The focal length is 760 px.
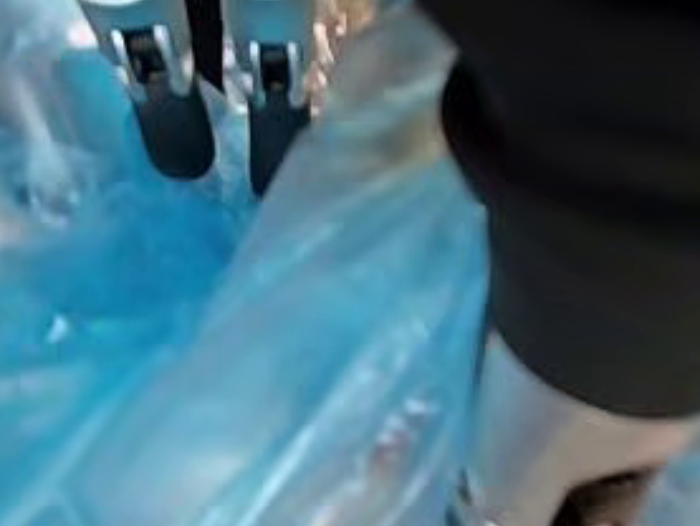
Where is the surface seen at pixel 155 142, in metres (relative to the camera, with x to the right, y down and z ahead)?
(-0.033, -0.020, 0.133)

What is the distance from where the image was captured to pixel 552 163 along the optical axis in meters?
0.062

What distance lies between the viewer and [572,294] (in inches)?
2.81

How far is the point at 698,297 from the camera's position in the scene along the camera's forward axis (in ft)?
0.213

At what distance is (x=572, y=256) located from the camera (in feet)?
0.219

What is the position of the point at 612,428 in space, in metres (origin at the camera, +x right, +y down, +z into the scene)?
(0.031, 0.020, 0.088)

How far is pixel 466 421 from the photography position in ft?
0.346

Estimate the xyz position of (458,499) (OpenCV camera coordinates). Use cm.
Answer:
(1.6, 3.5, 11.0)

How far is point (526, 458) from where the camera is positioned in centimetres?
9.9

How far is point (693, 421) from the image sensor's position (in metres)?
0.086

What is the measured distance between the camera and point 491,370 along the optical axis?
3.70 inches

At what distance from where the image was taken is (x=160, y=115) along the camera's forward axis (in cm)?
12.8

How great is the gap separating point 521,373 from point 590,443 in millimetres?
14

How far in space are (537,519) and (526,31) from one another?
0.258 feet
